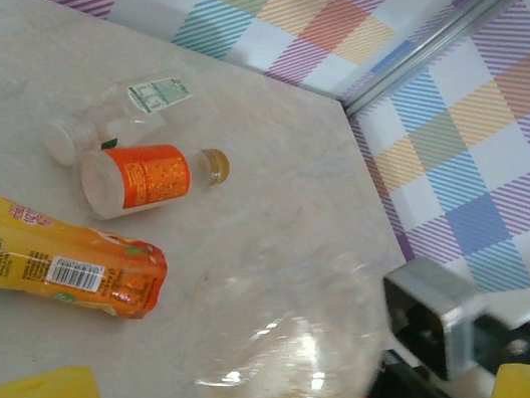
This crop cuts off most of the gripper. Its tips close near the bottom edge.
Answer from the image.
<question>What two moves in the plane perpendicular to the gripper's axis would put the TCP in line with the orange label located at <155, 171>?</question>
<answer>12.0 centimeters to the left, 2.7 centimeters down</answer>
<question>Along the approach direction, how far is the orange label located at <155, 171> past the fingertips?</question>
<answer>26.9 centimeters</answer>
